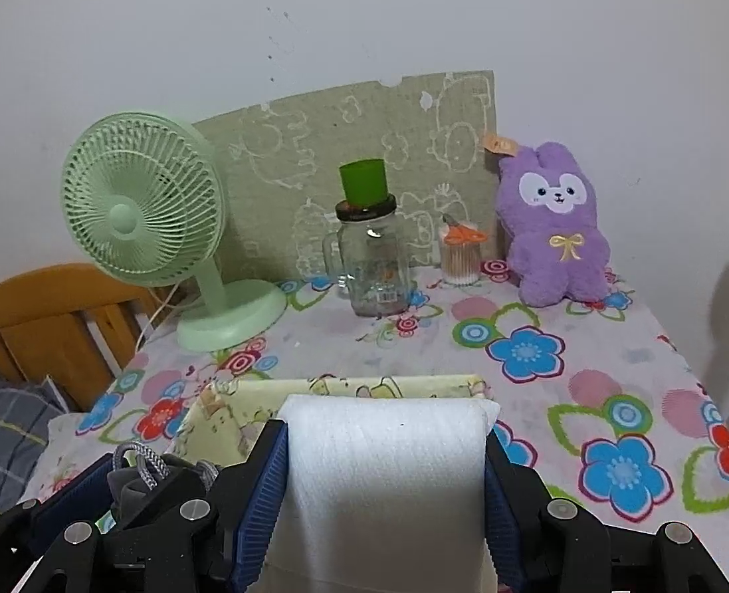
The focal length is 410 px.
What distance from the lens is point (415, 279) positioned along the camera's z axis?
22.75 inches

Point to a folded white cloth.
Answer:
(381,509)

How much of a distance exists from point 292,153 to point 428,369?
362 mm

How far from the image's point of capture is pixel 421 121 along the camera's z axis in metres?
0.518

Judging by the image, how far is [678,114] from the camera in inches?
17.33

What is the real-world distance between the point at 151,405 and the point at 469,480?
0.438 metres

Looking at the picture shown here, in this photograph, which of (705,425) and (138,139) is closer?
(705,425)

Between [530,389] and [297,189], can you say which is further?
[297,189]

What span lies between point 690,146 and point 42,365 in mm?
1436

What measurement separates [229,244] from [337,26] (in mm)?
373

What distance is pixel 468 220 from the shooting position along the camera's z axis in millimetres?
577

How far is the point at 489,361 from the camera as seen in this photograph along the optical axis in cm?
39.2

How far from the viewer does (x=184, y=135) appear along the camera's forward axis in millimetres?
360

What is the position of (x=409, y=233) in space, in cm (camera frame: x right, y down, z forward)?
(6.5, -9.4, 59.8)

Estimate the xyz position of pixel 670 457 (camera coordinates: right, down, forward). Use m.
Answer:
(0.242, 0.123, 0.238)

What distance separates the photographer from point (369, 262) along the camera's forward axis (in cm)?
46.9

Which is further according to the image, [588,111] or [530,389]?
[588,111]

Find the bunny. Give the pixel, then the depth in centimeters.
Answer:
(557, 227), 43.9 centimeters

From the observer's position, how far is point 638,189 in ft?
1.671
